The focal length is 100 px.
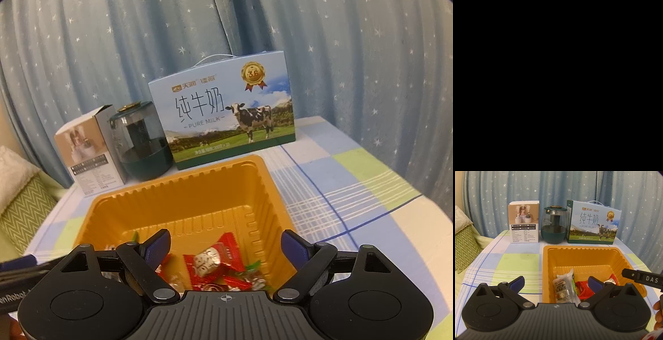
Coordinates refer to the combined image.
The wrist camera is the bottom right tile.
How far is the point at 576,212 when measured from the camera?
39.2cm

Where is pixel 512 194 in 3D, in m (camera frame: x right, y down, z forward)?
(-0.377, -0.498, 0.655)

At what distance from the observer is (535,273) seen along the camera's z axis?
293 mm

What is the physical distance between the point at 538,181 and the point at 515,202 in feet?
1.13

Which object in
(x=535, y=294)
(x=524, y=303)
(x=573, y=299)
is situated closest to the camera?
(x=524, y=303)

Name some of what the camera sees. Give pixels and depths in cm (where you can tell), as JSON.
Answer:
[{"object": "dark green glass jar", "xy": [554, 225]}, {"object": "red packet", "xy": [582, 289], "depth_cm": 22.6}, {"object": "orange plastic tray", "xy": [585, 254], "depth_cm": 30.8}, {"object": "white humidifier box", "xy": [524, 223], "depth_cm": 39.1}, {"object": "blue milk carton box", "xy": [593, 224], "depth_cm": 42.7}, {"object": "green zigzag cushion", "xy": [464, 246]}]

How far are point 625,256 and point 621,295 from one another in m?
0.47

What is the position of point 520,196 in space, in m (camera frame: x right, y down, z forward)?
(-0.297, -0.463, 0.654)

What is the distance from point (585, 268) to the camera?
31.9 cm

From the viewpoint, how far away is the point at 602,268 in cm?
32.4

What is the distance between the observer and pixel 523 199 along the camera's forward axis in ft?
2.18

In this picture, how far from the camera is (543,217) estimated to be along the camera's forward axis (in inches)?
15.56

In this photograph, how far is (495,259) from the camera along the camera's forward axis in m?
0.33

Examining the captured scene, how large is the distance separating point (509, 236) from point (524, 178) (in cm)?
50.0

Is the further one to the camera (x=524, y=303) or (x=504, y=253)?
(x=504, y=253)

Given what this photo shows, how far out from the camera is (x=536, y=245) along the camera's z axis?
0.43 meters

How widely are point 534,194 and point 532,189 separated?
50 mm

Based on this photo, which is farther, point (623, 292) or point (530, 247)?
point (530, 247)
